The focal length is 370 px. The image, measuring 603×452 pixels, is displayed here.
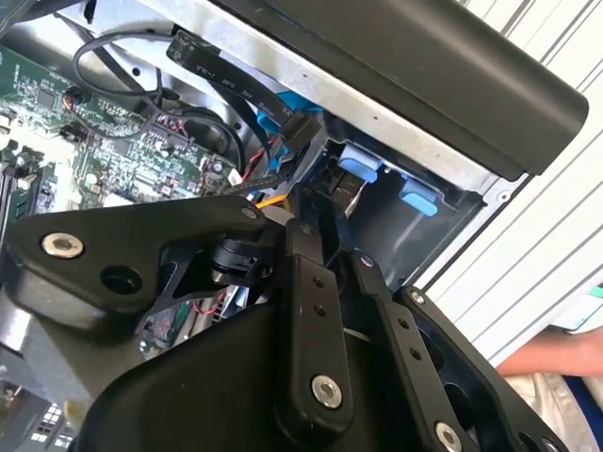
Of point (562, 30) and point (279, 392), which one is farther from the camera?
point (562, 30)

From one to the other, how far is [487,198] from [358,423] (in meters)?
0.111

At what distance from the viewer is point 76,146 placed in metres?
0.286

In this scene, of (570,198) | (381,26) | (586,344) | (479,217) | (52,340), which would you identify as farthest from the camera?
(586,344)

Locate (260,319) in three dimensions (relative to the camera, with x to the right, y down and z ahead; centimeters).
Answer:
(-0.9, 2.1, 8.3)

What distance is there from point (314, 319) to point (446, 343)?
0.148 feet

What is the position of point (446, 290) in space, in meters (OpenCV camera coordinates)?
(0.155, 0.069, 0.395)

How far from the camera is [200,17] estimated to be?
11.4cm

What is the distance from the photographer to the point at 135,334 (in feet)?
0.226

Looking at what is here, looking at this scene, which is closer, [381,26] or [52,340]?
[52,340]

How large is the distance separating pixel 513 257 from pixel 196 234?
374mm

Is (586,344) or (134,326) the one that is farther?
(586,344)

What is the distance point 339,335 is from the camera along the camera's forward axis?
3.10 inches

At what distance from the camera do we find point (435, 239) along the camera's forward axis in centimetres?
17.4

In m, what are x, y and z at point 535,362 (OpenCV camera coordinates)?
(0.376, 0.219, 0.591)

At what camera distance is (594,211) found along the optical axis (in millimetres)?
348

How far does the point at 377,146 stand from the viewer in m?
0.150

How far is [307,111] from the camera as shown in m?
0.131

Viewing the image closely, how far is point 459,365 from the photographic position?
0.096m

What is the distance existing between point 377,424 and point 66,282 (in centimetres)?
6.1

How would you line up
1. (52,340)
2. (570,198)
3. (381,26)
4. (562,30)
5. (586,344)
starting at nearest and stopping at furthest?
1. (52,340)
2. (381,26)
3. (562,30)
4. (570,198)
5. (586,344)

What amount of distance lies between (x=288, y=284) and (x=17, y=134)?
0.299 meters
